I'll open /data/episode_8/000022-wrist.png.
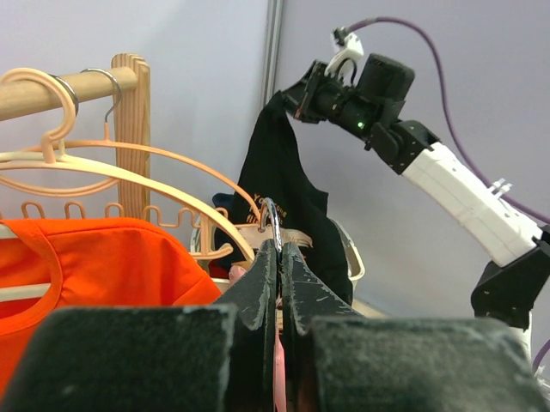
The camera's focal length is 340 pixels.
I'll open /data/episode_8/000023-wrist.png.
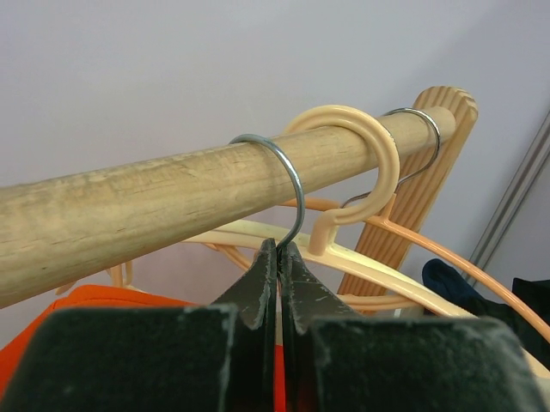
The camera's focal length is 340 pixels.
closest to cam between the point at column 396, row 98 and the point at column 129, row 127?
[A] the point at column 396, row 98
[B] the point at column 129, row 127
B
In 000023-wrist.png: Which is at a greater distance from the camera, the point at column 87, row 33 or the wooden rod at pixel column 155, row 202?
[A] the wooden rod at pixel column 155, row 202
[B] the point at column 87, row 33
B
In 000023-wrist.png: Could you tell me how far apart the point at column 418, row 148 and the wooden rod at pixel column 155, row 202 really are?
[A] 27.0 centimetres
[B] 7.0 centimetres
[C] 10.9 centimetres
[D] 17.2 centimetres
D
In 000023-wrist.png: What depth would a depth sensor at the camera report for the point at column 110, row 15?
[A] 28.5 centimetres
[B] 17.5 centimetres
A
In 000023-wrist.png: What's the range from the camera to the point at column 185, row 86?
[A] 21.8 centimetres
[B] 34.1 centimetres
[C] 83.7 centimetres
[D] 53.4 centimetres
B
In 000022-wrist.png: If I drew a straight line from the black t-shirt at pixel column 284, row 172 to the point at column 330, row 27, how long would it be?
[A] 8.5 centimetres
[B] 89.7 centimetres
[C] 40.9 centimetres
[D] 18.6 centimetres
C
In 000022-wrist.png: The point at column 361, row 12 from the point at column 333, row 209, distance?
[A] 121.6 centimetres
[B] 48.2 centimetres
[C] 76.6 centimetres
B
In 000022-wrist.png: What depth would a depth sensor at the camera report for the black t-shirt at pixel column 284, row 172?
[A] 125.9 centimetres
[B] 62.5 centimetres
B
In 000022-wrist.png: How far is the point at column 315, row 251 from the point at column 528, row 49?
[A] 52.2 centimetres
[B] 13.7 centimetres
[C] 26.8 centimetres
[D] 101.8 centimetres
A
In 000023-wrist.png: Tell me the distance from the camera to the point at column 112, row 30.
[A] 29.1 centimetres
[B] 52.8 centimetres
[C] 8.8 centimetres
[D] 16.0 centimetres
A
